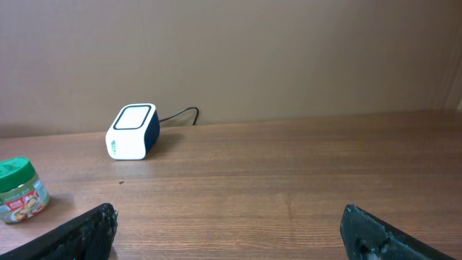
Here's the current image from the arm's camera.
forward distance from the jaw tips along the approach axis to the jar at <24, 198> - 206 millimetres
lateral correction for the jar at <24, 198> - Left
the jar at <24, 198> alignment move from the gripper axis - Left: 315 millimetres; down: 173 millimetres
